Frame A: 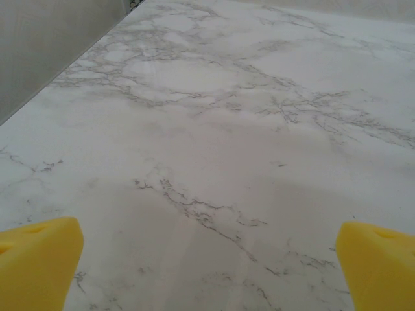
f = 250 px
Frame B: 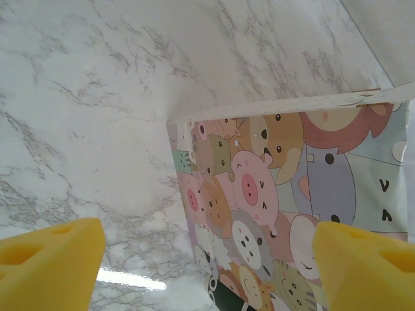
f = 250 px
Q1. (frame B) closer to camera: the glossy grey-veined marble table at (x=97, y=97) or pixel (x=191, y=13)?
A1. The glossy grey-veined marble table at (x=97, y=97).

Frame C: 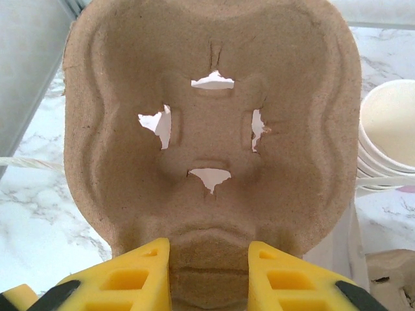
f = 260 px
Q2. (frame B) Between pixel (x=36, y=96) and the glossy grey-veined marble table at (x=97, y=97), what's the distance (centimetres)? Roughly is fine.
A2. 6 cm.

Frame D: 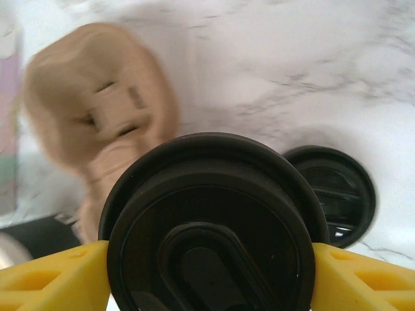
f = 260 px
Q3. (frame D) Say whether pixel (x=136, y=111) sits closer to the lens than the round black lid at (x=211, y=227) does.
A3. No.

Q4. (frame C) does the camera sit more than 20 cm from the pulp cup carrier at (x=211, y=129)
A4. No.

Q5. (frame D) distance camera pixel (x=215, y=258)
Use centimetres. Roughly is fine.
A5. 8 cm.

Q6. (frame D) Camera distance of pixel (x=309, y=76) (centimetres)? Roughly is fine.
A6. 24 cm.

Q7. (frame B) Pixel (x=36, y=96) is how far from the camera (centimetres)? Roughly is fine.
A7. 25 cm.

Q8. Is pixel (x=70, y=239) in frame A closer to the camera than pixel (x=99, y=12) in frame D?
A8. Yes.

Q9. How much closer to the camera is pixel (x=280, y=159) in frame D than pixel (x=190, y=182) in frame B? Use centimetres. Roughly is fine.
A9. 22 cm.

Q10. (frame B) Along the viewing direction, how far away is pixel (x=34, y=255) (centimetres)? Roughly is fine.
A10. 7 cm.

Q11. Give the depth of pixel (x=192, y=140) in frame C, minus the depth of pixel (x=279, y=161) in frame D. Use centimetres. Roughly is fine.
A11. 4 cm.

